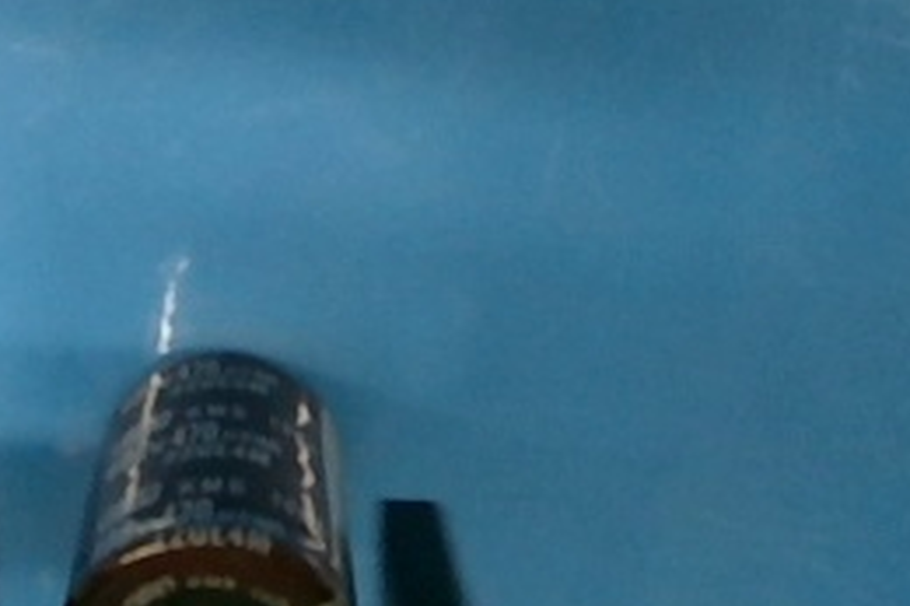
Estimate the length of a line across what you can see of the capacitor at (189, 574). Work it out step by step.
True size: about 2.7 cm
Opposite edges: (75, 574), (348, 574)
Apparent size = 348 - 75 = 273 px
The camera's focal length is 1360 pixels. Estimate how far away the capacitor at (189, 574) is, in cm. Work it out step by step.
Depth = focal length * true size / apparent size = 1360 * 2.7 / 273 = 13.5 cm
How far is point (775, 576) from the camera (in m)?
0.175
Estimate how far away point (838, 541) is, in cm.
17.3
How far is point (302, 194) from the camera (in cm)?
16.2
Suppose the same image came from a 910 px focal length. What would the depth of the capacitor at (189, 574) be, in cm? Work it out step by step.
Depth = focal length * true size / apparent size = 910 * 2.7 / 273 = 9.0 cm
